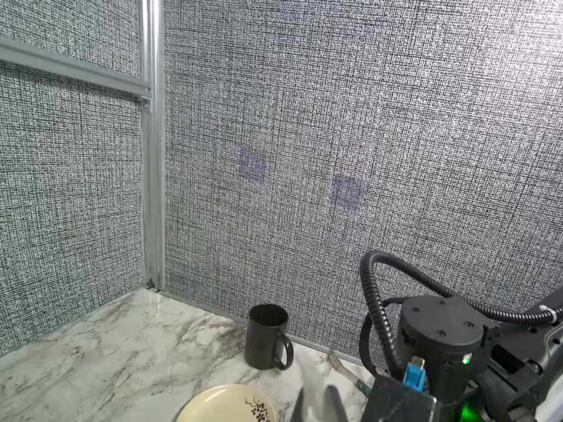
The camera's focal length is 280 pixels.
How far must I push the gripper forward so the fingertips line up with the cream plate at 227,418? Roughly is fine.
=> 8 inches
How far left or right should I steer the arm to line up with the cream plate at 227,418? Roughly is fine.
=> 5 inches to the left
